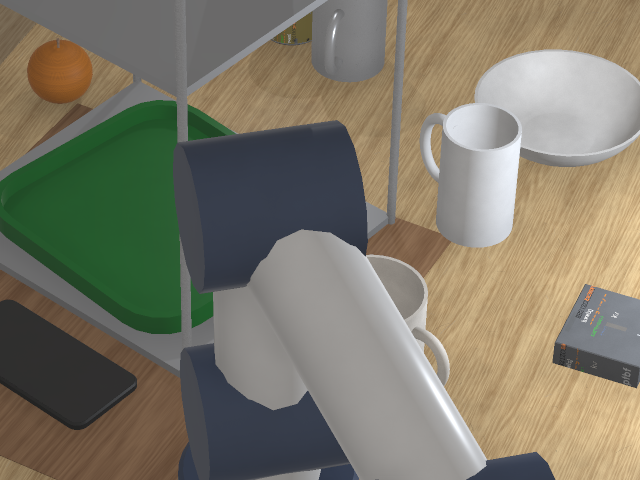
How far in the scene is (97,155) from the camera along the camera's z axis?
218.0 centimetres

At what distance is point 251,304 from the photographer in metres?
1.689

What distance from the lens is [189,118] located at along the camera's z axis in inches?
87.13

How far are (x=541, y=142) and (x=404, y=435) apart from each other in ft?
2.211

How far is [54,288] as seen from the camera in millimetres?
2042

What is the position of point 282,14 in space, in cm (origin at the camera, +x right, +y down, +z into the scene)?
(-3.0, -17.8, 184.9)

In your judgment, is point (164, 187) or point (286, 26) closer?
point (286, 26)

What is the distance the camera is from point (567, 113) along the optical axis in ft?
7.407

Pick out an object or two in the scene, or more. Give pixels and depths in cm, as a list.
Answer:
- bowl (566,105): 226.5 cm
- mug (474,172): 205.3 cm

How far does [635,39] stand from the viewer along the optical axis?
7.744 feet

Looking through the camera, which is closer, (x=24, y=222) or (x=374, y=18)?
(x=24, y=222)

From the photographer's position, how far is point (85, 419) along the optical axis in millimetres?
1921

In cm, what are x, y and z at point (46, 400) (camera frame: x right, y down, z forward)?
(-22.6, 13.3, 193.6)

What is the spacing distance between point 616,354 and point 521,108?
0.367 meters

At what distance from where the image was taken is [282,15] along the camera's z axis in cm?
184.8

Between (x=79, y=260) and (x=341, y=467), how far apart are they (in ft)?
1.165

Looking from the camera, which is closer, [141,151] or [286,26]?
[286,26]

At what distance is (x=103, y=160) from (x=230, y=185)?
0.565 m
